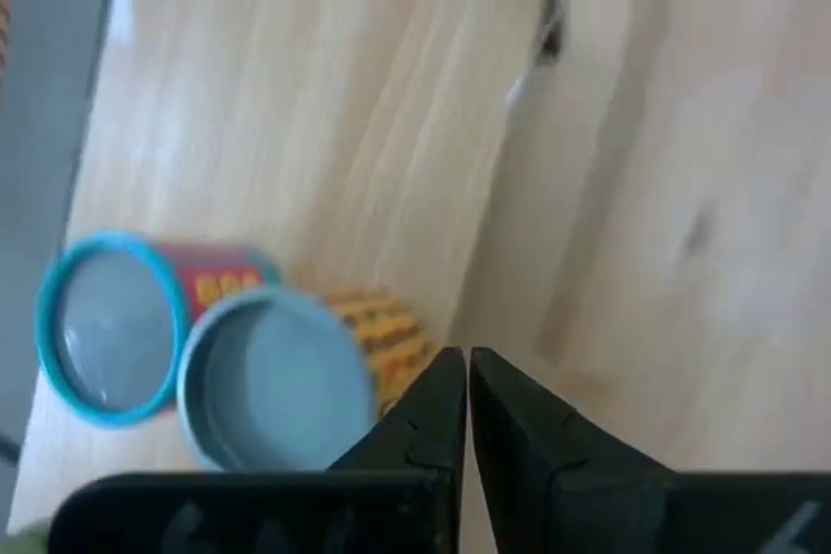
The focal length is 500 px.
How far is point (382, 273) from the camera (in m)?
0.192
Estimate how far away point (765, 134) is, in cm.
19.0
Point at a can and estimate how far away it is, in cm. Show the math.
Pixel: (131, 285)
Edge pixels: (57, 392), (193, 243)
Apparent span = sqrt((193 - 57)**2 + (392 - 243)**2) = 202 px
Actual span ~ 6.6 cm
Distance from the camera = focal length * actual span / apparent span = 500 * 6.6 / 202 = 16.3 cm
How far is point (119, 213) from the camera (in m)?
0.229
